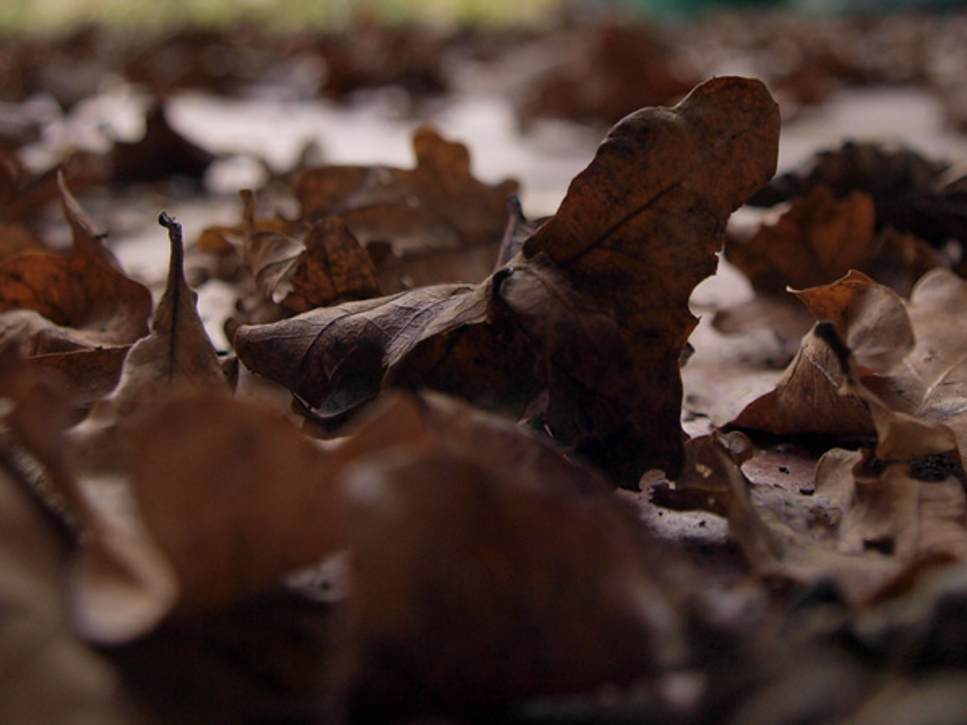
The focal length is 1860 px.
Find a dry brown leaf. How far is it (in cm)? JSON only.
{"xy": [563, 292], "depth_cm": 25.9}
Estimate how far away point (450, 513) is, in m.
0.230
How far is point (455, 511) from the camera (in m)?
0.230
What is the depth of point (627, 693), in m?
0.234
